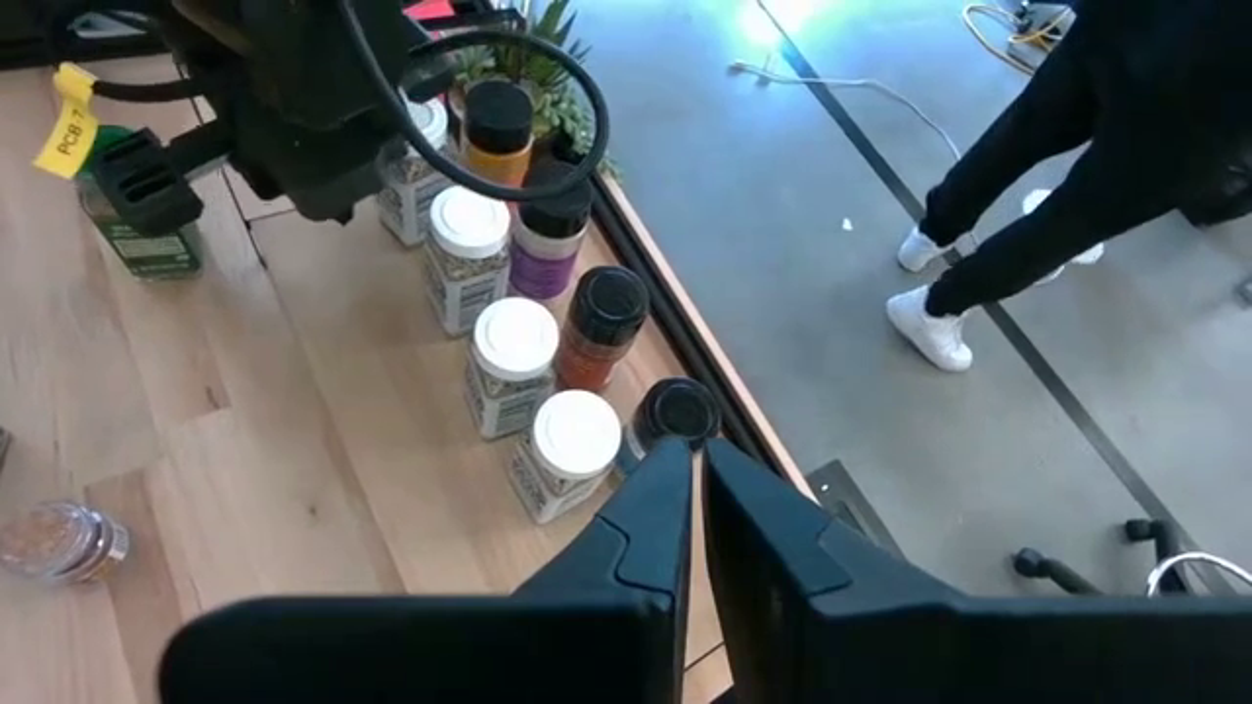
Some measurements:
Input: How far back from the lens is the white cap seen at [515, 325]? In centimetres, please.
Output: Roughly 34.0 centimetres from the viewpoint.
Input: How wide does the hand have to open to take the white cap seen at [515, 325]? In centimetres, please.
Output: 4.4 centimetres wide.
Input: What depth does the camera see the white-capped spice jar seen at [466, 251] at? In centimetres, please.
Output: Around 36.0 centimetres.
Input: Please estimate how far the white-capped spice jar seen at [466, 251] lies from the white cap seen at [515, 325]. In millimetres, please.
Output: About 57 millimetres, straight-line.
